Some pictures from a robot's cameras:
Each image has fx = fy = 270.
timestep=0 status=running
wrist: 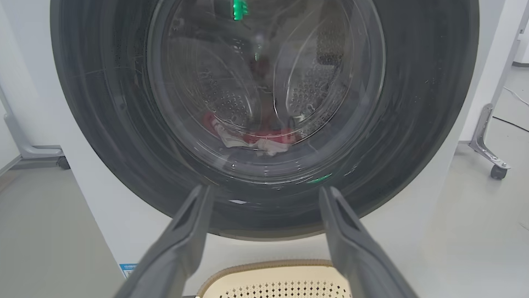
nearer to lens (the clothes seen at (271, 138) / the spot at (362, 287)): the spot at (362, 287)
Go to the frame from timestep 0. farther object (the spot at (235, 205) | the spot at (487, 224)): the spot at (487, 224)
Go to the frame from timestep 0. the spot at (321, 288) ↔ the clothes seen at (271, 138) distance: 29.0 cm
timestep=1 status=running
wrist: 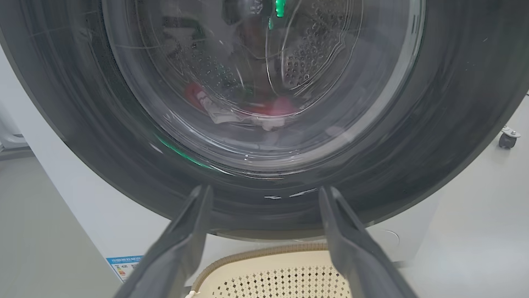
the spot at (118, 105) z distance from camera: 29.3 cm
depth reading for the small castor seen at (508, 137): 87.7 cm
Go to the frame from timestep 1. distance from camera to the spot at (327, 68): 35.4 cm
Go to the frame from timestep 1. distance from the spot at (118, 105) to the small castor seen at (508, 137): 115.6 cm
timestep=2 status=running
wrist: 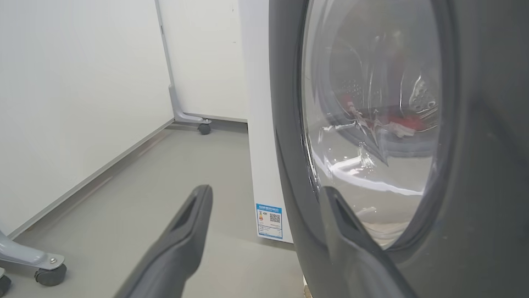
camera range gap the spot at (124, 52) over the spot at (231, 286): 43.6 cm
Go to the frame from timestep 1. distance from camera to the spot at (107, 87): 28.5 cm
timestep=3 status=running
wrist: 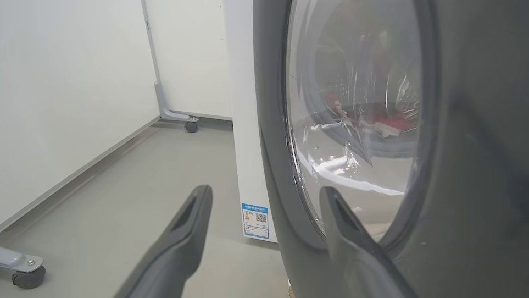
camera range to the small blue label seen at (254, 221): 63.3 cm
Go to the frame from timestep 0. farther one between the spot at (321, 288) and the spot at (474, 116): the spot at (474, 116)
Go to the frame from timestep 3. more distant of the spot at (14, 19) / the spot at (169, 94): the spot at (169, 94)
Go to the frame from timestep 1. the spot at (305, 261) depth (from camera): 42.9 cm
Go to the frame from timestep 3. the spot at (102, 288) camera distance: 57.6 cm
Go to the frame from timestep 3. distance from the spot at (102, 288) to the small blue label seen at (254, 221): 37.1 cm
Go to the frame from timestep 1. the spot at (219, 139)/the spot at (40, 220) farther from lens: the spot at (40, 220)
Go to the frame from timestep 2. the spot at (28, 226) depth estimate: 72.6 cm
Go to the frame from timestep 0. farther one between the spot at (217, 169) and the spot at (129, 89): the spot at (217, 169)
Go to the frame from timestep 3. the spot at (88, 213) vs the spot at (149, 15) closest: the spot at (88, 213)
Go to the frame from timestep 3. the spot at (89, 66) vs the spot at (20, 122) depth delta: 20.1 cm
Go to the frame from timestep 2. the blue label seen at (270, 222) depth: 63.8 cm
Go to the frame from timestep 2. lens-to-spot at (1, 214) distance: 66.4 cm
